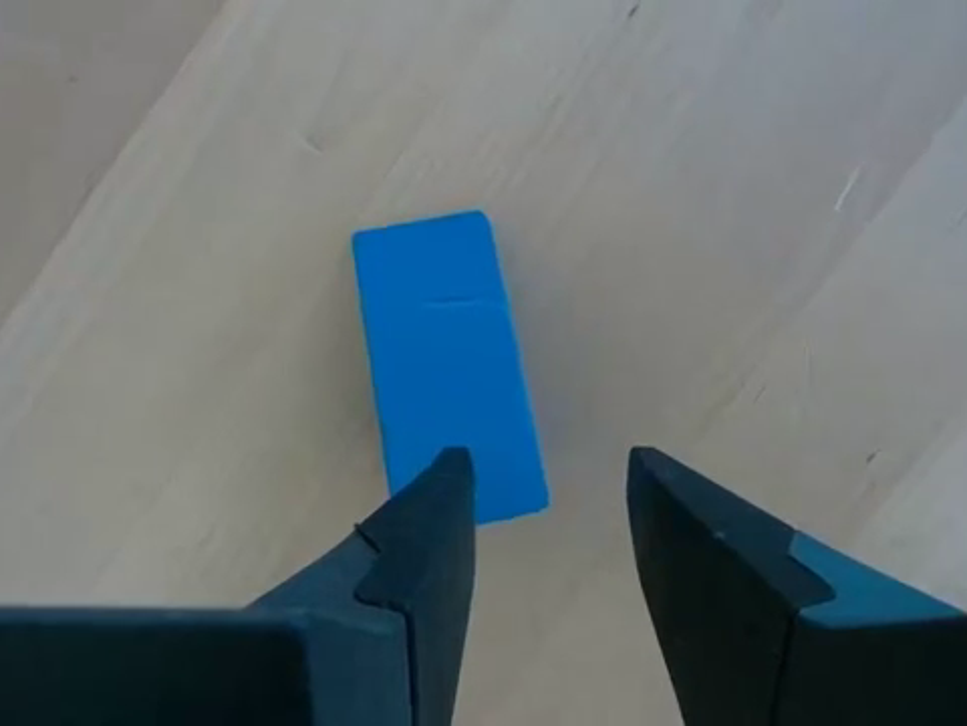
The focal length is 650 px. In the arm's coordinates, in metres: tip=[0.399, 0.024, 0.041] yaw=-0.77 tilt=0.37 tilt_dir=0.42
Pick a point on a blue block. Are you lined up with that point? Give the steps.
Blue block: at (446, 364)
Going straight down, the gripper lands at: (520, 464)
Error right in the picture ≈ -0.014 m
Error up in the picture ≈ 0.020 m
Picture right, in the arm's axes = (cos(yaw), sin(yaw)) = (cos(-0.77), sin(-0.77)) = (0.718, -0.696)
Picture up, in the arm's axes = (-sin(yaw), cos(yaw)) = (0.696, 0.718)
Move = error right × picture right + error up × picture up = -0.014 × (0.718, -0.696) + 0.020 × (0.696, 0.718) = (0.004, 0.024) m
Target = tip + move = (0.399, 0.024) + (0.004, 0.024) = (0.403, 0.048) m
Length of the move = √(0.004² + 0.024²) = 0.024 m
Lined up (within 0.02 m)? 0.024 ≥ 0.02, so no
